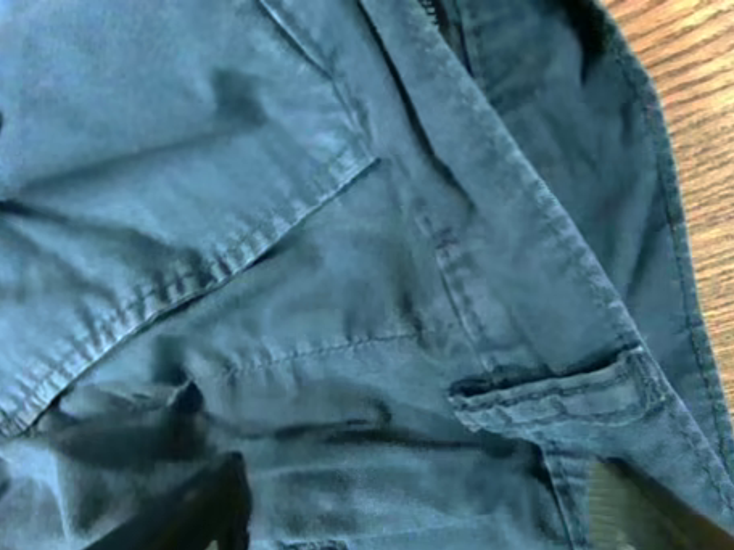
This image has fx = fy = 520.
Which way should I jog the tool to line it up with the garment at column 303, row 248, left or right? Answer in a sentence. The garment at column 303, row 248 is positioned to the gripper's left.
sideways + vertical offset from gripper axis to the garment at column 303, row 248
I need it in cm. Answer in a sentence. The sideways and vertical offset from the gripper's axis to the garment at column 303, row 248 is 2.9 centimetres to the left and 2.9 centimetres up.
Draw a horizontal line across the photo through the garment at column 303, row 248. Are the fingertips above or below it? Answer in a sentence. The fingertips appear below the garment at column 303, row 248 in the photo.
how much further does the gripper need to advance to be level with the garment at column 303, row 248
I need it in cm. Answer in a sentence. For the fingertips to be even with the garment at column 303, row 248, the arm must advance 4.3 centimetres.
